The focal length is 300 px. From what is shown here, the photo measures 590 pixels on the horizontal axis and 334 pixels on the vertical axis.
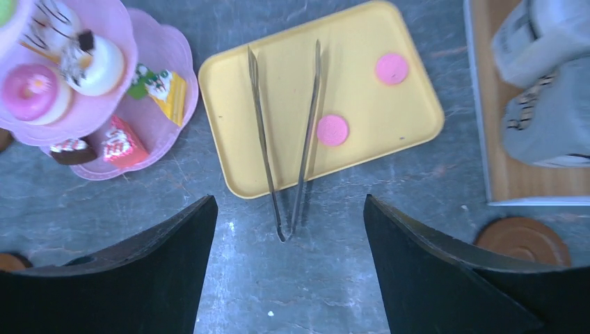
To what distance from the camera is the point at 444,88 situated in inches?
16.38

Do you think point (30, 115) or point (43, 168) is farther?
point (43, 168)

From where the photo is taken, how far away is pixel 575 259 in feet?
1.20

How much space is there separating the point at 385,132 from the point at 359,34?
15.2cm

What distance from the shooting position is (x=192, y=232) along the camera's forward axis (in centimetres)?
11.5

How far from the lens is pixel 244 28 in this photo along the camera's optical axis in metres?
0.46

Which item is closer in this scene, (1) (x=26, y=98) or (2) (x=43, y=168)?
(1) (x=26, y=98)

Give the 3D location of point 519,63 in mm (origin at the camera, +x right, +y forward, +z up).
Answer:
(273, 359, 126)

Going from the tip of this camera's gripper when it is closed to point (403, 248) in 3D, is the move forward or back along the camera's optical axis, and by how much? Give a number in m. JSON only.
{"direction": "back", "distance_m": 0.051}

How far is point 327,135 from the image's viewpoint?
0.41 m

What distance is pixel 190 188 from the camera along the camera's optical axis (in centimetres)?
42.7

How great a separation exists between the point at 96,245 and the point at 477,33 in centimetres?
61.9

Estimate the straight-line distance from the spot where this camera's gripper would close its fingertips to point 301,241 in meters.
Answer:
0.26

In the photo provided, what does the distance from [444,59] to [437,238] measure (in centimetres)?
41.2

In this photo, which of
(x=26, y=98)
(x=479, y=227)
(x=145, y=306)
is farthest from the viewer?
(x=479, y=227)

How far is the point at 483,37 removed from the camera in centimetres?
41.3

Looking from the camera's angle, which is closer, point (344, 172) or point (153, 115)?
point (344, 172)

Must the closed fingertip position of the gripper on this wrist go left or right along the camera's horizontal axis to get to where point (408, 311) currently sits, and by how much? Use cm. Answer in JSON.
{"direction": "right", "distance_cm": 3.9}

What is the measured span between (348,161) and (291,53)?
17.9 cm

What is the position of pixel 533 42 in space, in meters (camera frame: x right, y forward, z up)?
(0.266, 0.330, 0.140)

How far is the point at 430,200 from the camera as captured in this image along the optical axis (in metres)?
0.39

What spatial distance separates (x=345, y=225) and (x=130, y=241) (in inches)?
13.10

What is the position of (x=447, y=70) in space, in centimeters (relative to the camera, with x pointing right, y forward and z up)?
(21.7, 42.0, 13.7)

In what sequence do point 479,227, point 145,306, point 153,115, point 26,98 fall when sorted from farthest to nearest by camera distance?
point 153,115
point 479,227
point 26,98
point 145,306

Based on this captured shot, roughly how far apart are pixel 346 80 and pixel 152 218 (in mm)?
340

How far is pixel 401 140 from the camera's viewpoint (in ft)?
1.33

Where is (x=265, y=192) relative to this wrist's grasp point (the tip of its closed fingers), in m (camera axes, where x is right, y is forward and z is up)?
(-0.036, 0.256, -0.016)
